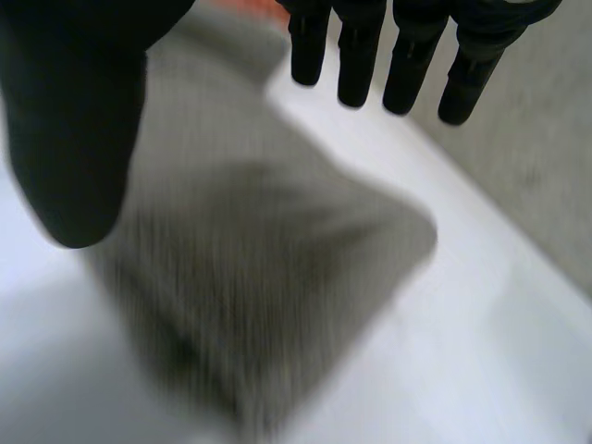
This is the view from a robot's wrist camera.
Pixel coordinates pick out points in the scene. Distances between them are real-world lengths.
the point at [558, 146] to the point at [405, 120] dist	25 cm
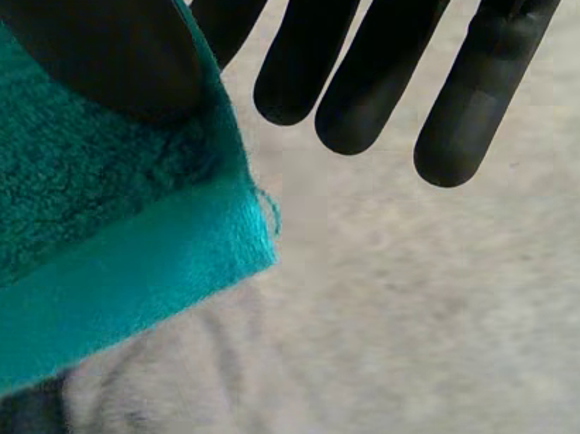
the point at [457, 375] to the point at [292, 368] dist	24 cm
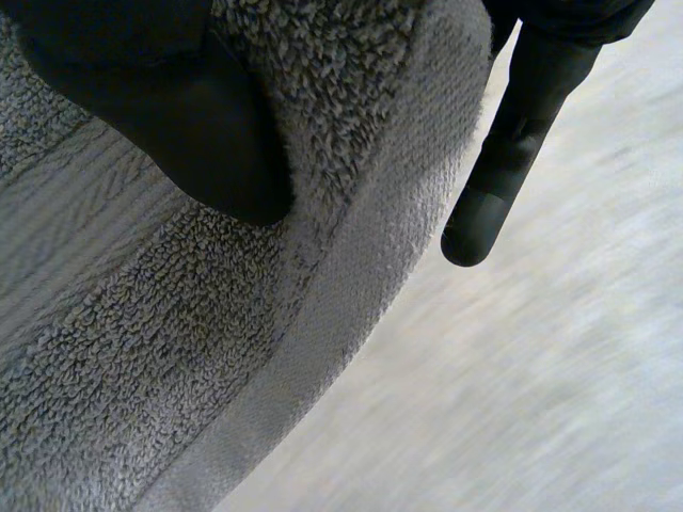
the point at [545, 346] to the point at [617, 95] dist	38 cm
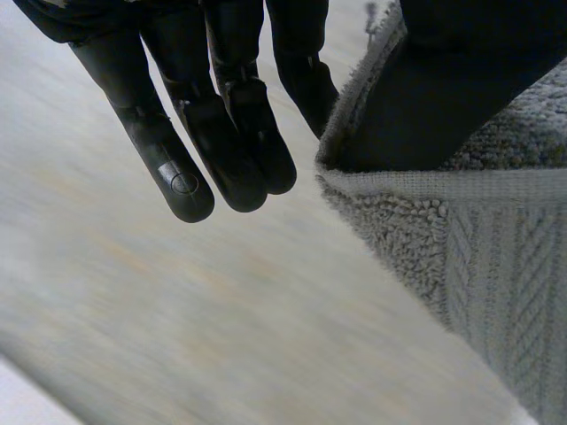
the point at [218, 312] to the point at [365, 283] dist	22 cm
